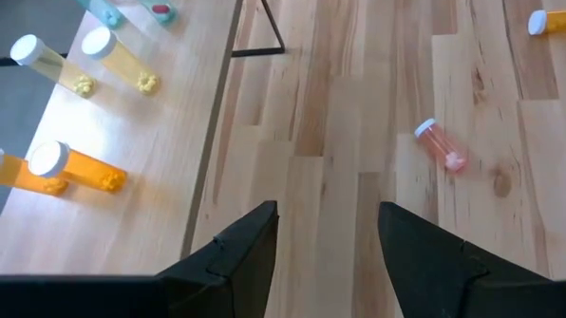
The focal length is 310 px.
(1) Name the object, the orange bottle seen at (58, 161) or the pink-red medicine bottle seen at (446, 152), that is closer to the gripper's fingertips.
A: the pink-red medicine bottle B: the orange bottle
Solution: B
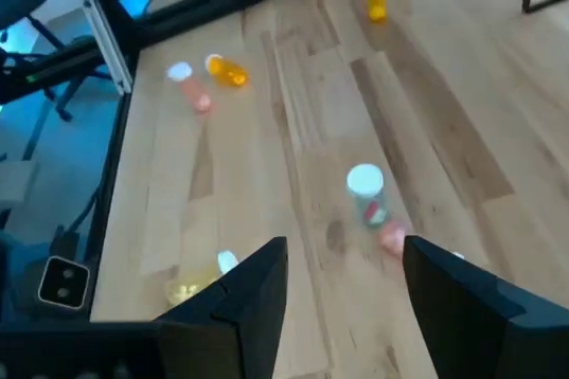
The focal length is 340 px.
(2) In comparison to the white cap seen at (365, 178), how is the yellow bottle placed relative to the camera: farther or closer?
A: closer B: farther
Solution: B
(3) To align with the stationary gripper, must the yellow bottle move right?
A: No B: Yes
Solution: B
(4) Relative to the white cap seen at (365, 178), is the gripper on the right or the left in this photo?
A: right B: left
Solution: B
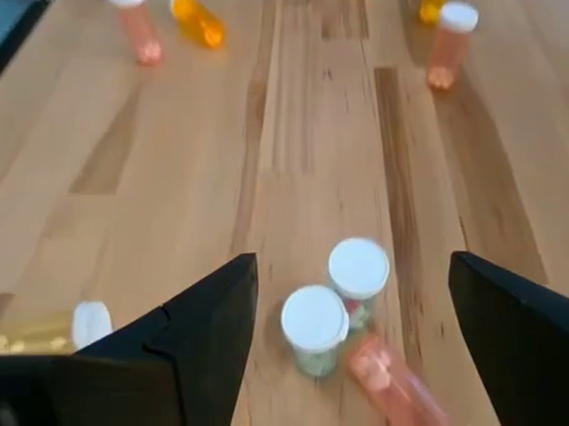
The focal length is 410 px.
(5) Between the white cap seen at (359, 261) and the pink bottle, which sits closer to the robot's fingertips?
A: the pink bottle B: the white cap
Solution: B
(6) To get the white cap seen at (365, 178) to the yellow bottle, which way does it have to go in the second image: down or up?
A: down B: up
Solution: B
